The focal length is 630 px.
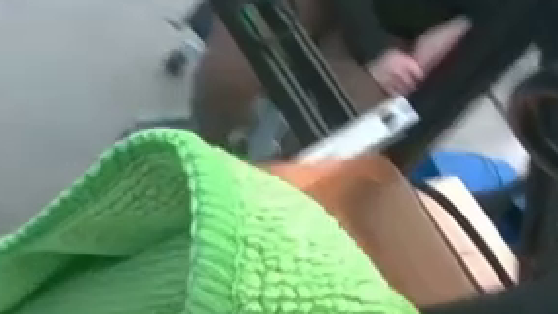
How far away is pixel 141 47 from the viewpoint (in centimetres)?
190.7

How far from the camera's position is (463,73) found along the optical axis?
0.438 meters

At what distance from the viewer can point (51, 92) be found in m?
1.616

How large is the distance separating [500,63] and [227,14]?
0.282 m

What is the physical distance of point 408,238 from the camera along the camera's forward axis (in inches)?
18.95

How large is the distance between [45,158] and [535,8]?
4.222ft

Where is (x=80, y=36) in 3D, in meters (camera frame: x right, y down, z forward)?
(-0.552, -0.331, 1.808)

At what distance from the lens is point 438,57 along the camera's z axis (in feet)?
1.487

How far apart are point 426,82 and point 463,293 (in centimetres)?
15.5

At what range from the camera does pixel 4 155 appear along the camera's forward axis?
1.420 meters

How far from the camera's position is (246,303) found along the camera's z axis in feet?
0.257

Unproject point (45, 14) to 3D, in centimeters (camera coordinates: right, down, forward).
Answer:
(-64.3, -38.7, 179.5)

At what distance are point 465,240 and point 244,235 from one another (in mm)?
521

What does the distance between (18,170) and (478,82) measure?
1.210 meters

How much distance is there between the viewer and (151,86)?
1.822m

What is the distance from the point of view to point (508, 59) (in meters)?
0.420

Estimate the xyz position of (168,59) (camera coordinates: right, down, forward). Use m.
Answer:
(-0.331, -0.286, 1.941)
